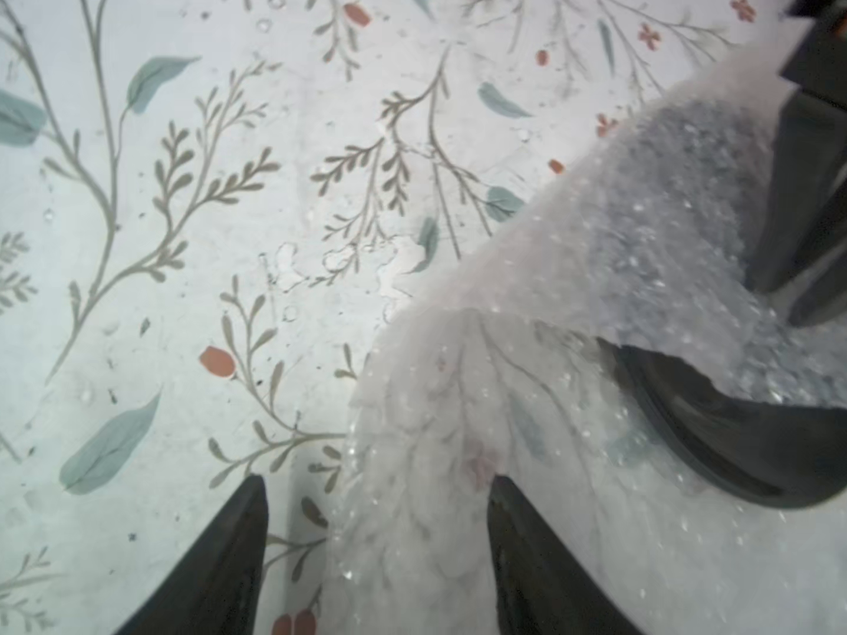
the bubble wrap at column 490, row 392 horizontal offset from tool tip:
Right 39 millimetres.
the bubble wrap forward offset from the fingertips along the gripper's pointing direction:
46 millimetres.
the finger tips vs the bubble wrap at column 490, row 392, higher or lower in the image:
Lower.
